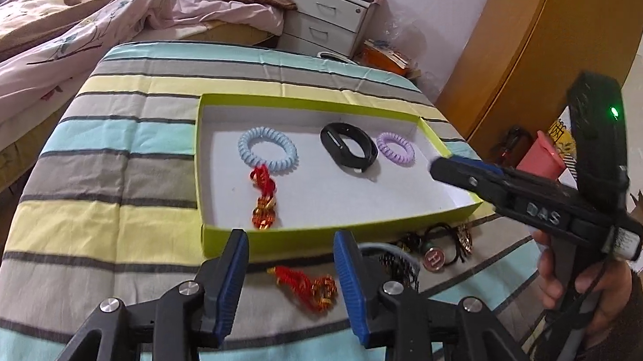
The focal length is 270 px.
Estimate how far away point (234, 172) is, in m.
0.224
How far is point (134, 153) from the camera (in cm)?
20.5
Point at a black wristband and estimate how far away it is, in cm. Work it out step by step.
Location: (332, 140)
Edge pixels: (328, 124), (370, 166)
Apparent span = sqrt((370 - 328)^2 + (166 - 124)^2) = 59 px
Physical span ≈ 6.2 cm
Depth = focal length * physical span / apparent span = 270 * 6.2 / 59 = 28.4 cm
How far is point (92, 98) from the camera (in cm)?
24.1
